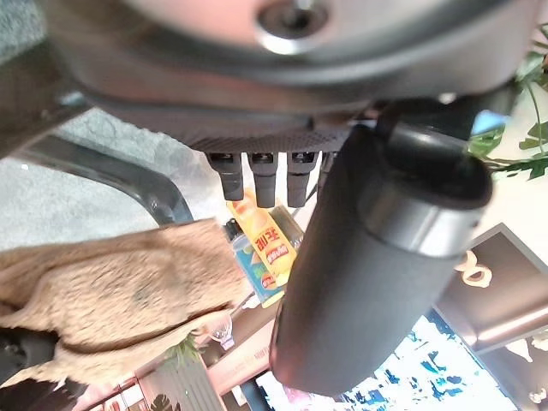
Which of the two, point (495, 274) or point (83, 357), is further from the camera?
point (495, 274)
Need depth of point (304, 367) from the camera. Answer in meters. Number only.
0.079
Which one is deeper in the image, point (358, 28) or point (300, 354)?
point (300, 354)
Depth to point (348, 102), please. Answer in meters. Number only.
0.052
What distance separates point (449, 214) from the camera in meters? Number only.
0.047
